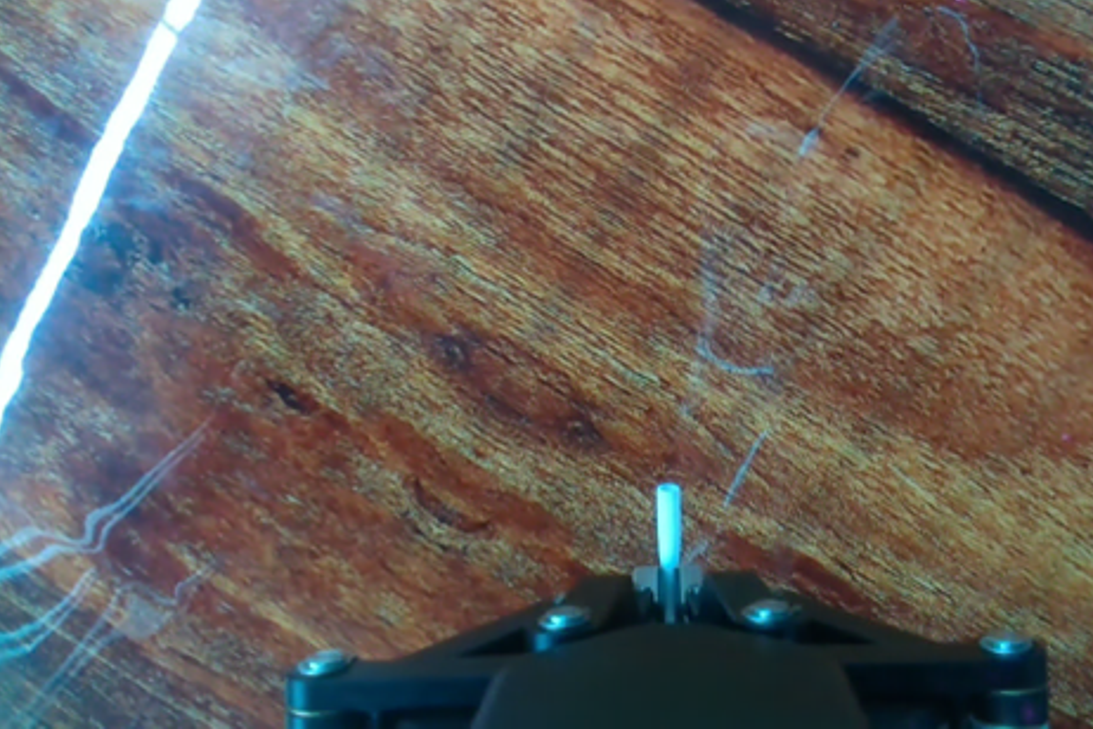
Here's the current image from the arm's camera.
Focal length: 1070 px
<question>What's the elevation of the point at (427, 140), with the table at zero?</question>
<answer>0.0 cm</answer>
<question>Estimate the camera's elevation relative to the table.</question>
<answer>36.2 cm</answer>
